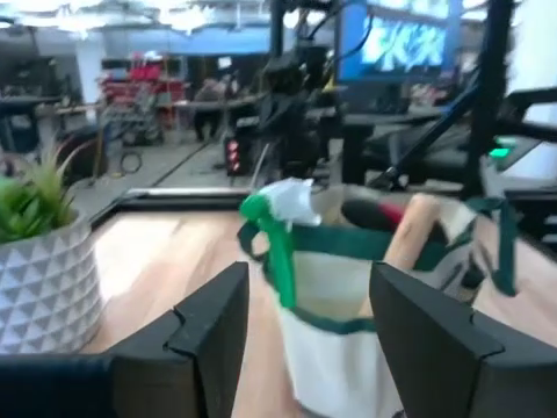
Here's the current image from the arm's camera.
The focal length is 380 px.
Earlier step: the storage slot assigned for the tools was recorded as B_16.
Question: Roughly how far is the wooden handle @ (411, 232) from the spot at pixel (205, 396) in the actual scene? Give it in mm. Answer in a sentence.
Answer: The actual distance between the wooden handle @ (411, 232) and the spot at pixel (205, 396) is close to 205 millimeters.

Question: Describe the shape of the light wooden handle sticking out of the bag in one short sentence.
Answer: It is a long, rounded cylinder.

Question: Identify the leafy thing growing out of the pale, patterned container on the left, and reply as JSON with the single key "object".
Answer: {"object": "plant"}

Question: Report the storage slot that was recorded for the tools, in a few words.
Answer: Slot B_16

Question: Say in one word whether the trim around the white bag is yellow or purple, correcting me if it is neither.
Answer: Green

